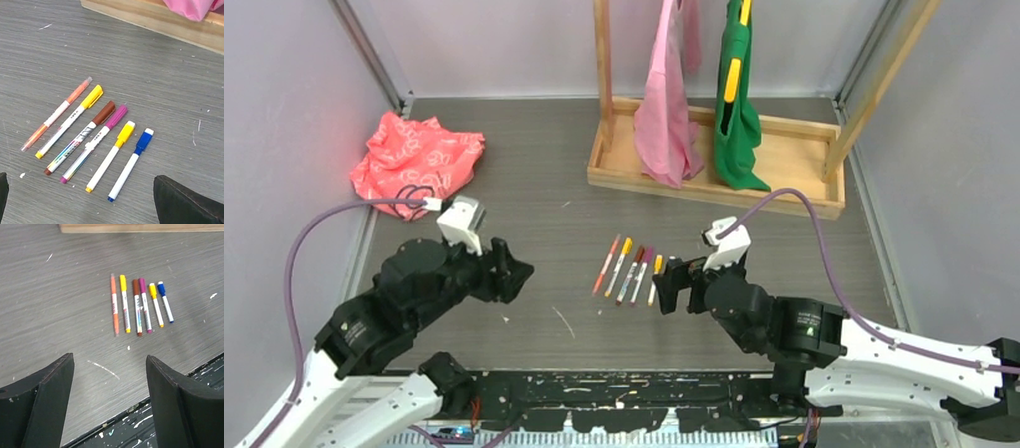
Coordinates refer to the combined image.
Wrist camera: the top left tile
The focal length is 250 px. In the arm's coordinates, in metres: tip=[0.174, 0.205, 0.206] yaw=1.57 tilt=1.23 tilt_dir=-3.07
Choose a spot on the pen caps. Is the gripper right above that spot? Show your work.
Pen caps: at (124, 130)
Spot straight below the gripper: (115, 213)
Error right in the image ≈ 0.021 m
Error up in the image ≈ 0.109 m
Image right, in the arm's axes = (cos(yaw), sin(yaw)) = (cos(1.57), sin(1.57)) = (0.001, 1.000)
Image up, in the arm's axes = (-sin(yaw), cos(yaw)) = (-1.000, 0.001)
Move = error right × image right + error up × image up = 0.021 × (0.001, 1.000) + 0.109 × (-1.000, 0.001) = (-0.109, 0.021) m
Target = tip + move = (0.174, 0.205) + (-0.109, 0.021) = (0.065, 0.226) m
Distance to move = √((-0.109)² + 0.021²) = 0.111 m
Lined up (within 0.02 m)? 0.111 ≥ 0.02, so no
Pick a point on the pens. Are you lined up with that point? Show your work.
Pens: at (102, 131)
Spot straight below the gripper: (115, 213)
Error right in the image ≈ -0.010 m
Error up in the image ≈ 0.111 m
Image right, in the arm's axes = (cos(yaw), sin(yaw)) = (cos(1.57), sin(1.57)) = (0.001, 1.000)
Image up, in the arm's axes = (-sin(yaw), cos(yaw)) = (-1.000, 0.001)
Move = error right × image right + error up × image up = -0.010 × (0.001, 1.000) + 0.111 × (-1.000, 0.001) = (-0.111, -0.010) m
Target = tip + move = (0.174, 0.205) + (-0.111, -0.010) = (0.063, 0.195) m
Distance to move = √((-0.111)² + (-0.010)²) = 0.111 m
Lined up (within 0.02 m)? 0.111 ≥ 0.02, so no
